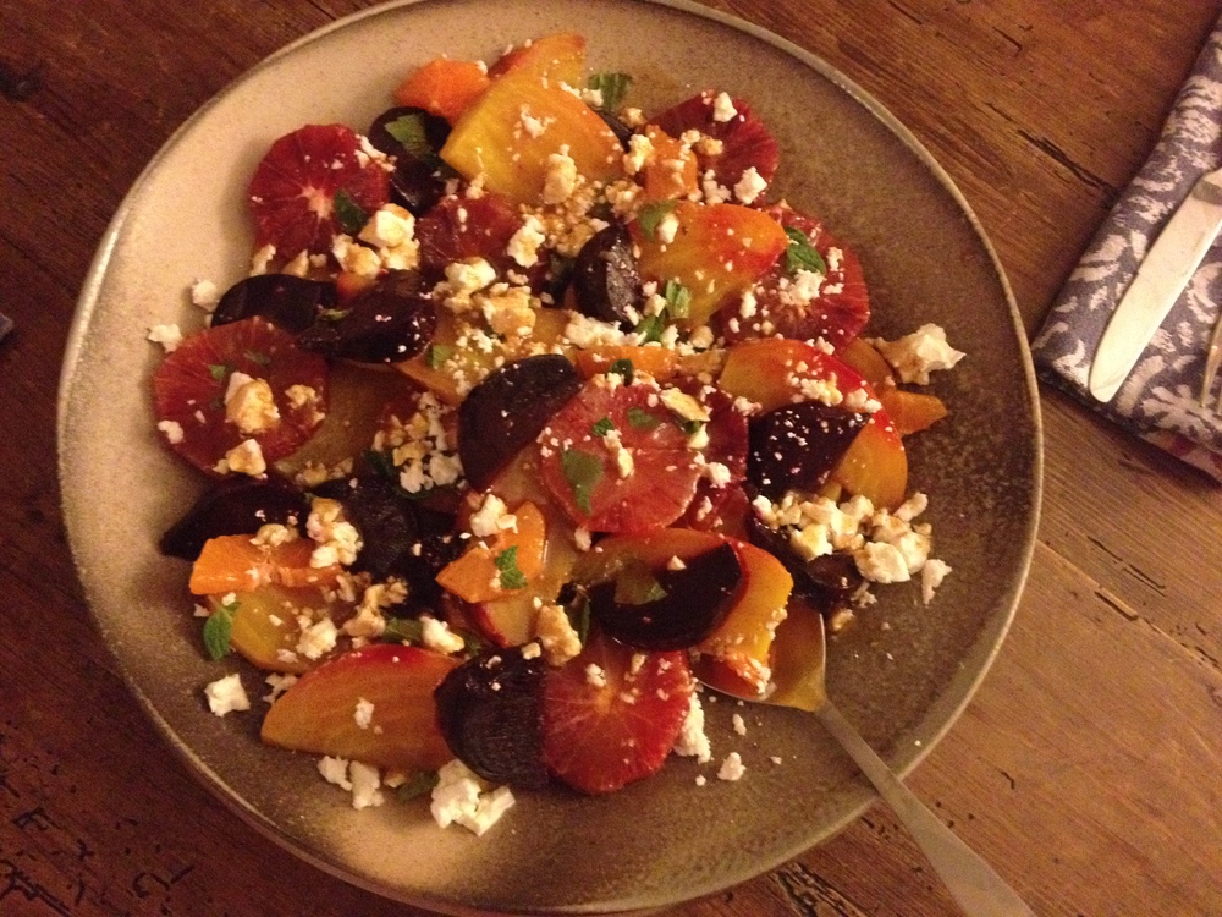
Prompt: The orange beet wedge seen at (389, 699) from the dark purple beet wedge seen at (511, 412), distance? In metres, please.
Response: 0.095 m

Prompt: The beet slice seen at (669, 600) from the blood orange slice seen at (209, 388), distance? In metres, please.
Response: 0.162 m

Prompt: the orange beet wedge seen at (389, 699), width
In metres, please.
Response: 0.034 m

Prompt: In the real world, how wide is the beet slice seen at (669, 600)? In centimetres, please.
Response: 2.5 cm

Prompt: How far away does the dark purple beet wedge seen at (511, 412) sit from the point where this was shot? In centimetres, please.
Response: 45.4 cm

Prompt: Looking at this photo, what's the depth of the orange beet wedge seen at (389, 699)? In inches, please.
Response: 17.7 in

